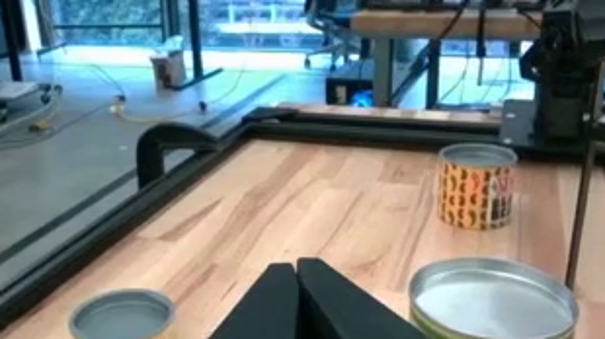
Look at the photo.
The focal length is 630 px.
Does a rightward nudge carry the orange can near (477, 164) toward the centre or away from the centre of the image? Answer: Away from the centre
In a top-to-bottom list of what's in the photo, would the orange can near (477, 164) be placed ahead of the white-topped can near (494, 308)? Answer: Yes
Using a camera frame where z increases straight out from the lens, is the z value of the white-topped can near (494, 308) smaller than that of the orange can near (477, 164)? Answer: Yes
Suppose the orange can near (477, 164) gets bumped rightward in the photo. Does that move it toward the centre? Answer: No
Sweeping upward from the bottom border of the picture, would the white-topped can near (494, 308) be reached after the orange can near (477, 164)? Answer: No
